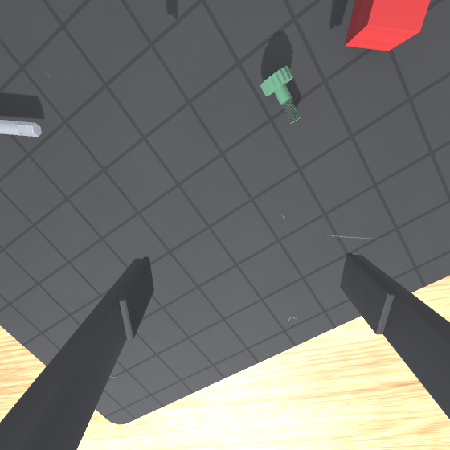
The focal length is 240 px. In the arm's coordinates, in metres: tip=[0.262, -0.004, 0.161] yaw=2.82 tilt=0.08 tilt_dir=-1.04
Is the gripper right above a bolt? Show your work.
Bolt: at (281, 91)
Where the gripper would land: (242, 212)
Offset right in the picture ≈ 0.023 m
Offset up in the picture ≈ 0.082 m
Picture right, in the arm's axes = (cos(yaw), sin(yaw)) = (cos(2.82), sin(2.82)) = (-0.949, 0.316)
Picture up, in the arm's axes = (-sin(yaw), cos(yaw)) = (-0.316, -0.949)
Move = offset right · picture right + offset up · picture up = 0.023 · (-0.949, 0.316) + 0.082 · (-0.316, -0.949) = (-0.048, -0.071) m
New position = tip + move = (0.262, -0.004) + (-0.048, -0.071) = (0.214, -0.075) m
Distance to move = √((-0.048)² + (-0.071)²) = 0.086 m
Lined up (within 0.02 m)? 0.086 ≥ 0.02, so no
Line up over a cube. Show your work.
Cube: at (385, 22)
Where the gripper would land: (242, 212)
Offset right in the picture ≈ 0.072 m
Offset up in the picture ≈ 0.109 m
Picture right, in the arm's axes = (cos(yaw), sin(yaw)) = (cos(2.82), sin(2.82)) = (-0.949, 0.316)
Picture up, in the arm's axes = (-sin(yaw), cos(yaw)) = (-0.316, -0.949)
Move = offset right · picture right + offset up · picture up = 0.072 · (-0.949, 0.316) + 0.109 · (-0.316, -0.949) = (-0.103, -0.081) m
New position = tip + move = (0.262, -0.004) + (-0.103, -0.081) = (0.159, -0.085) m
Distance to move = √((-0.103)² + (-0.081)²) = 0.131 m
Already lined up (within 0.02 m)? 0.131 ≥ 0.02, so no
